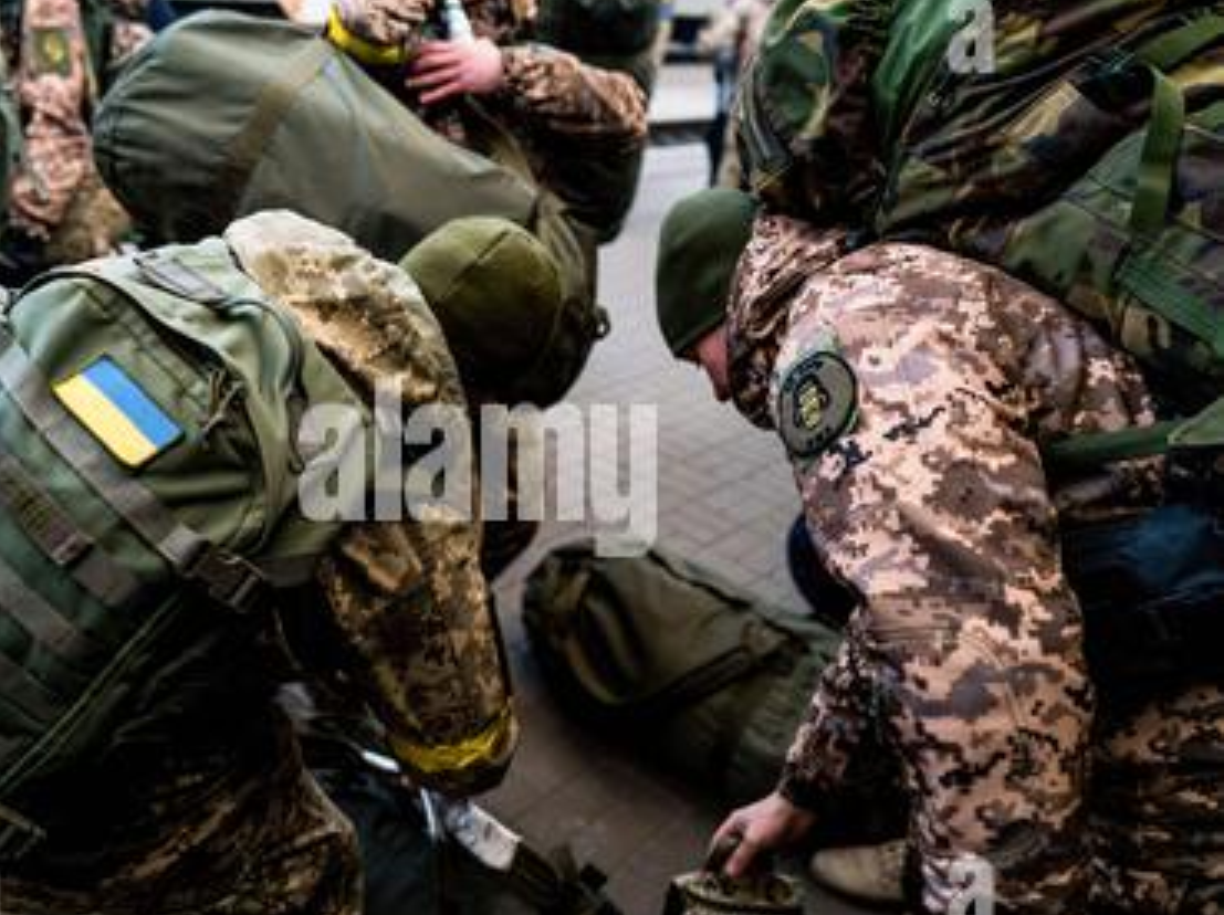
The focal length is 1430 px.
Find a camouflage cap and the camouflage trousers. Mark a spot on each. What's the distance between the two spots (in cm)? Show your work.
Camouflage cap: pixel (489, 296), depth ~ 161.1 cm
Camouflage trousers: pixel (210, 866), depth ~ 164.1 cm
Gap across the image ~ 72.2 cm
Depth gap = 164.1 - 161.1 = 3.0 cm
Straight-line distance = sqrt(gap across the image**2 + depth gap**2) = sqrt(72.2**2 + 3.0**2) = 72.3 cm
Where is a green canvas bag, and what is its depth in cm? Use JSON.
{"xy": [320, 157], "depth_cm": 195.0}
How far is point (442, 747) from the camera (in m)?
1.540
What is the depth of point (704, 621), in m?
2.578
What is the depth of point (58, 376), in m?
1.306
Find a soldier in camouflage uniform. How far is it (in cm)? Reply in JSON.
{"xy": [349, 631], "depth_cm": 144.8}
